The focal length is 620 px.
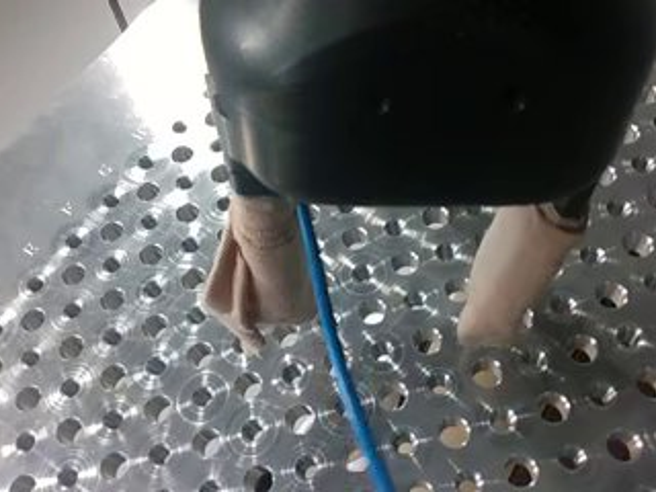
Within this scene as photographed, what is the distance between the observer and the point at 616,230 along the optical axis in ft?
0.639

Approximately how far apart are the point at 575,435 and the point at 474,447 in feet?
0.090

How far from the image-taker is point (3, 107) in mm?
307

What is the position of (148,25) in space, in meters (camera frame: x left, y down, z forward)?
(0.081, -0.099, 0.290)

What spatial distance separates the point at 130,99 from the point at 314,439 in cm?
16.6

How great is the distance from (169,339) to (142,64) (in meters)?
0.133

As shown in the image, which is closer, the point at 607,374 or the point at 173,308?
the point at 607,374

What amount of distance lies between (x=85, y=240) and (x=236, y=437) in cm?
9.8

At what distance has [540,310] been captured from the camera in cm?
18.6

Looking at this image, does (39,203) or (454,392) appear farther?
(39,203)

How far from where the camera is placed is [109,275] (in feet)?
0.732

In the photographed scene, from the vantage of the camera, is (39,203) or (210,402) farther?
(39,203)

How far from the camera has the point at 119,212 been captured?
23.7 cm

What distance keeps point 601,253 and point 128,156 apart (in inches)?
7.01

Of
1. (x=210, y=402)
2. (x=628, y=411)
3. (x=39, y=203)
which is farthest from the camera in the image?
(x=39, y=203)

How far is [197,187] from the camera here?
0.775 feet

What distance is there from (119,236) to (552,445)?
0.162 meters

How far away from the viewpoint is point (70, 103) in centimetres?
27.3

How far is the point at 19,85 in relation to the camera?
12.32 inches

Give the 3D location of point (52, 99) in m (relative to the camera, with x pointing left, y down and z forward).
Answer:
(0.118, -0.063, 0.277)

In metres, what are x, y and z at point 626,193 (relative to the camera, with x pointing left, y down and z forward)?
(-0.098, -0.017, 0.201)

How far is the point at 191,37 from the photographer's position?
0.280m

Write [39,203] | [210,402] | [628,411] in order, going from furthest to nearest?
1. [39,203]
2. [210,402]
3. [628,411]
